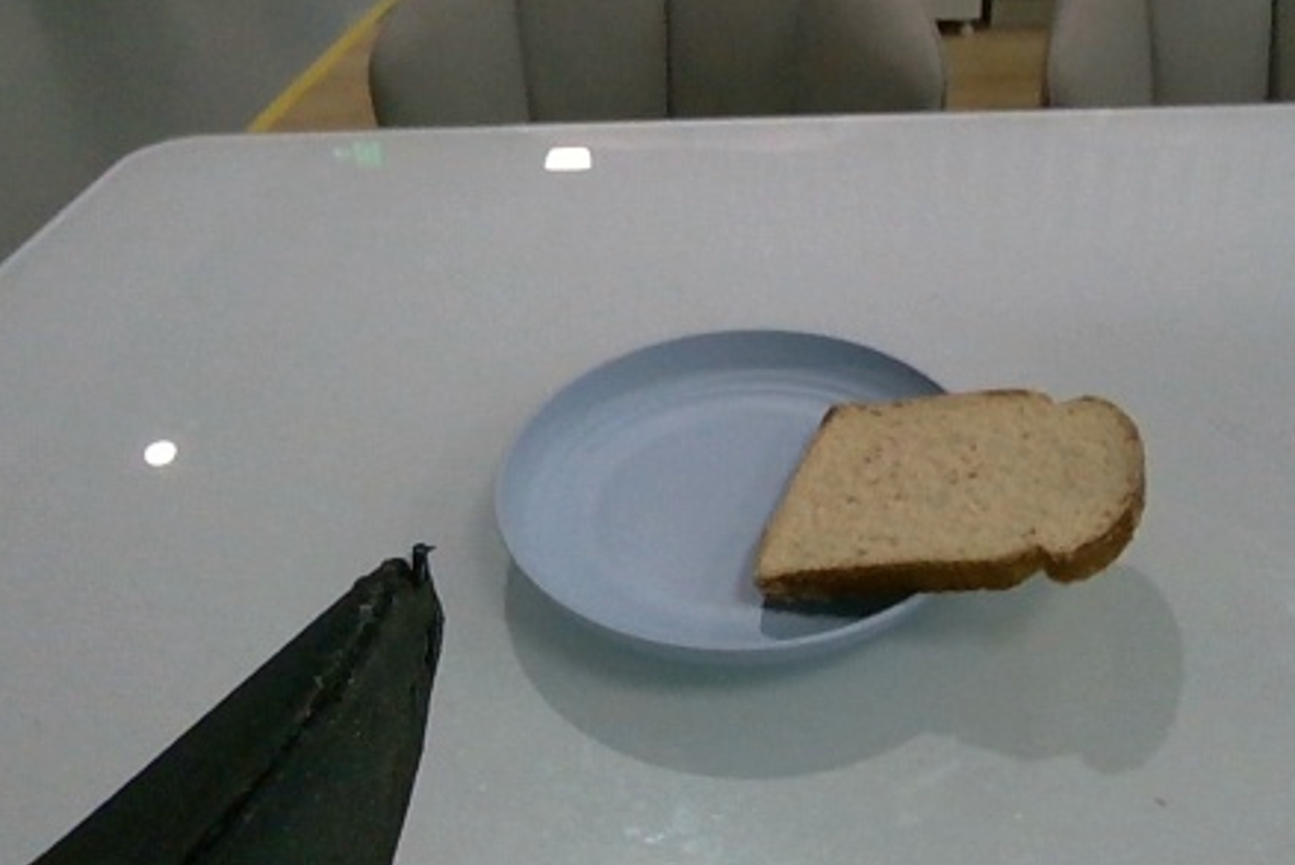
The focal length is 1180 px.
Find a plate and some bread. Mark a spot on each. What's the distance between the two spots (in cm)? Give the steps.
Plate: at (641, 482), depth ≈ 49.9 cm
Bread: at (963, 488), depth ≈ 43.4 cm
Offset in the image plane ≈ 12.6 cm
Depth offset = 49.9 - 43.4 = 6.5 cm
Total distance = √(offset in the image plane² + depth offset²) = √(12.6² + 6.5²) = 14.2 cm
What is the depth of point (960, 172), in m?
0.786
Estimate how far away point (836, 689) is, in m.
0.412
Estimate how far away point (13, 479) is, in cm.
52.9
